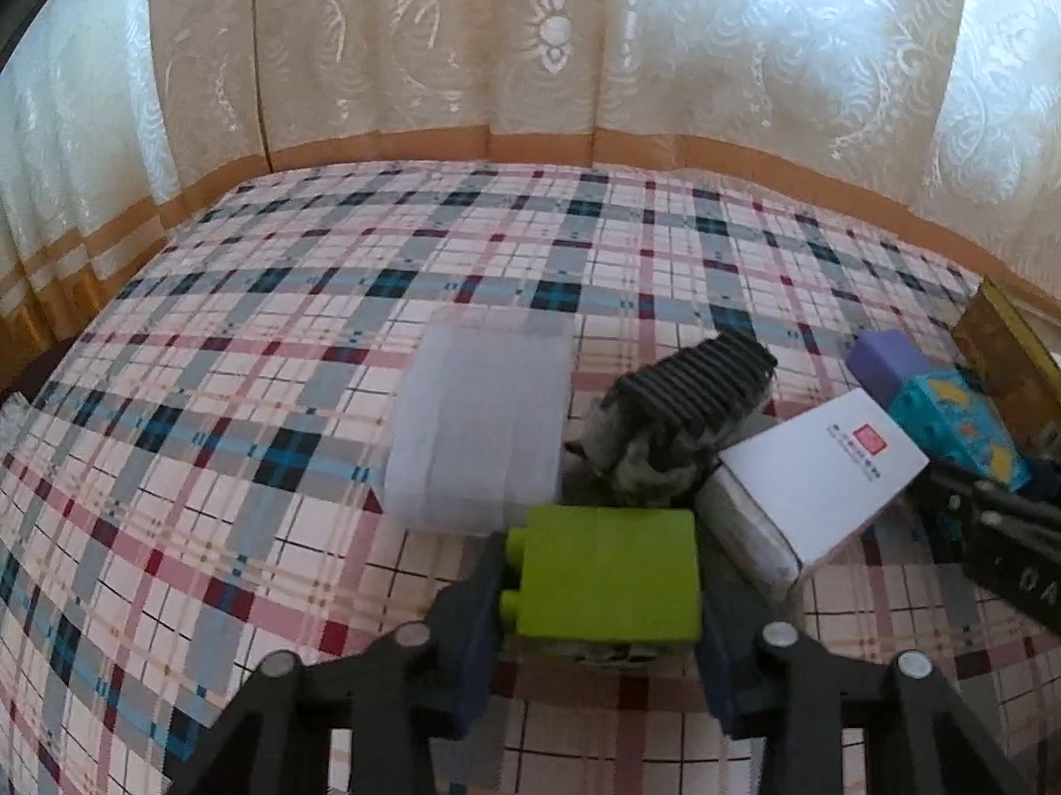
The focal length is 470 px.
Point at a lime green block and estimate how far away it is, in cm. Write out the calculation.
Pixel: (602, 573)
Opposite edges: (520, 572), (698, 578)
Apparent span = √((698 − 520)² + (578 − 572)²) = 178 px
Actual span ≈ 3.8 cm
Distance from the camera = focal length × actual span / apparent span = 470 × 3.8 / 178 = 10.0 cm
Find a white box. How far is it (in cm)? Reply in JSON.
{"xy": [805, 484], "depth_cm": 12.2}
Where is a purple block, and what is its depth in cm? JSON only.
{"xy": [881, 360], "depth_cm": 18.1}
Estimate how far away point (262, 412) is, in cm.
14.9
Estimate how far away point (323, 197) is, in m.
0.28
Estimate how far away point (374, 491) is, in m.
0.14
